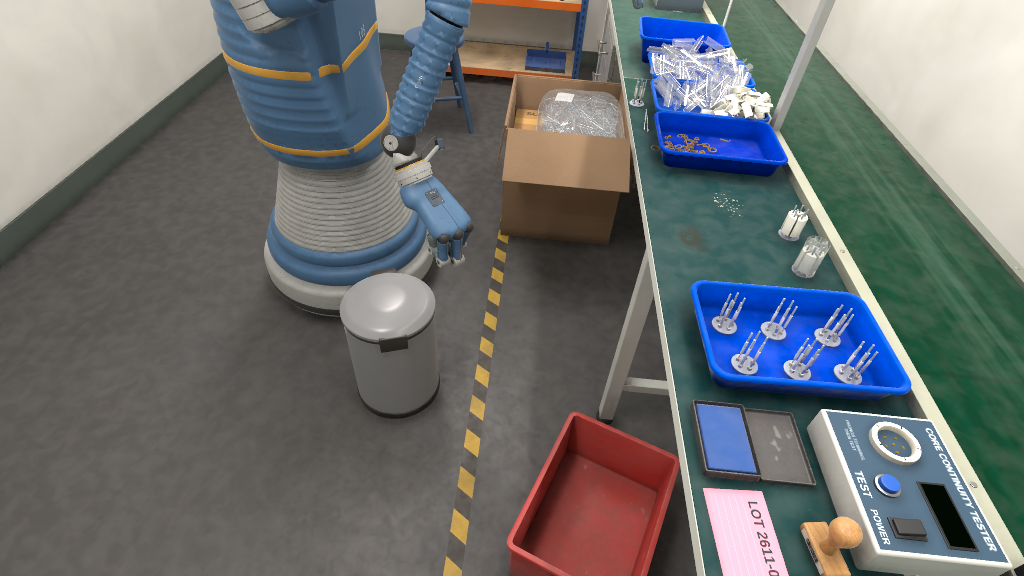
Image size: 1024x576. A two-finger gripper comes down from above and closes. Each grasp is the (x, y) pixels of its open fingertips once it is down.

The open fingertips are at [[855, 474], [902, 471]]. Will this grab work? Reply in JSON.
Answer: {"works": false, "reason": "slips"}

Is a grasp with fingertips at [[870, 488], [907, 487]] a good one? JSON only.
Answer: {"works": true}

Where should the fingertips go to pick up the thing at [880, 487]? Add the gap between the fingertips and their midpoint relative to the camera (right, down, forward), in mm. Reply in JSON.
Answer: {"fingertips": [[868, 487], [906, 485]], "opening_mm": 48, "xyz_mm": [451, 238, 654]}

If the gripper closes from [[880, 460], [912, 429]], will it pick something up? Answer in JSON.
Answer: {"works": true}

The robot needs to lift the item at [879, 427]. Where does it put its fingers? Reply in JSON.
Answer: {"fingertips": [[864, 421], [923, 469]]}

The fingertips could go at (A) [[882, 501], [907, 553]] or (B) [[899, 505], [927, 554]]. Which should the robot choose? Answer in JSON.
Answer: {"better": "B", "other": "slips"}

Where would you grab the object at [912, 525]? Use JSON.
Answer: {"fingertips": [[901, 511], [917, 547]]}

